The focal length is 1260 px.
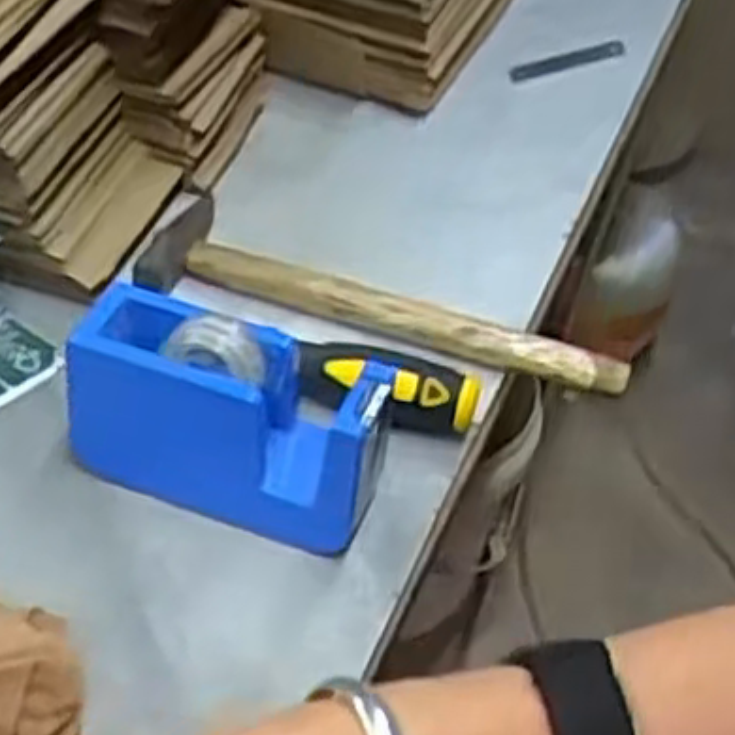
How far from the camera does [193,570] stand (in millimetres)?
516

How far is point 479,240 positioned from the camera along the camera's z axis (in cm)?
72.7

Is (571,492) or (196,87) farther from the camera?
(571,492)

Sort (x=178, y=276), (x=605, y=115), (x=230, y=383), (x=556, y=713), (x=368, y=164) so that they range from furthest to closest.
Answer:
1. (x=605, y=115)
2. (x=368, y=164)
3. (x=178, y=276)
4. (x=230, y=383)
5. (x=556, y=713)

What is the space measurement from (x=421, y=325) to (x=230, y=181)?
0.541 ft

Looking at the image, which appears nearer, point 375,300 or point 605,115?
point 375,300

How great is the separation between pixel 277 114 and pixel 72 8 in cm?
14.8

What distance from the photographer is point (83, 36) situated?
0.632 metres

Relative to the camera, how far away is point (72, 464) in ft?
1.792

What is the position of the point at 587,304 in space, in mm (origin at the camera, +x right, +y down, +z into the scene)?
(259, -73, 1508)

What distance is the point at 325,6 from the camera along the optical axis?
761mm

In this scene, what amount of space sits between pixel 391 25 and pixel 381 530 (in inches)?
13.36

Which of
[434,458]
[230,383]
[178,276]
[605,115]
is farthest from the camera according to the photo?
[605,115]

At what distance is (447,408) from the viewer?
57.7 cm

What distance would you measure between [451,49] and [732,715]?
55.5cm

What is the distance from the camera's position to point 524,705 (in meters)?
0.325

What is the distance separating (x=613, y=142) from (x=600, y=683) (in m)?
0.544

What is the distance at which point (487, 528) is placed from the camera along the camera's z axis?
3.667 ft

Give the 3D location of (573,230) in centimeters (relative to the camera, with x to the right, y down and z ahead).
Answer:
(11.3, -7.5, 70.7)

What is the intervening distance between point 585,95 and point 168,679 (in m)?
0.513

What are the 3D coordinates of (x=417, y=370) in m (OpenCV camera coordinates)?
(0.023, 0.002, 0.574)

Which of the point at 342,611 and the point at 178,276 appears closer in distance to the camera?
the point at 342,611

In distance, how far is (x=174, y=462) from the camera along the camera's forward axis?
0.525 metres
